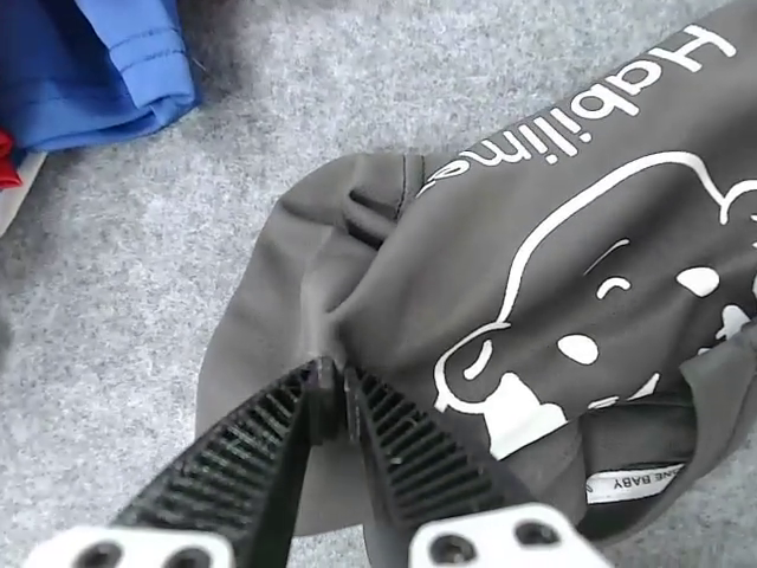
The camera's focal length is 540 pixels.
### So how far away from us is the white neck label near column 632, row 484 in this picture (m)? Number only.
0.170

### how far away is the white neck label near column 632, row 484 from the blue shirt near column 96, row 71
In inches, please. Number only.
8.9

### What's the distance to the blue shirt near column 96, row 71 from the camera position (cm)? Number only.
18.9

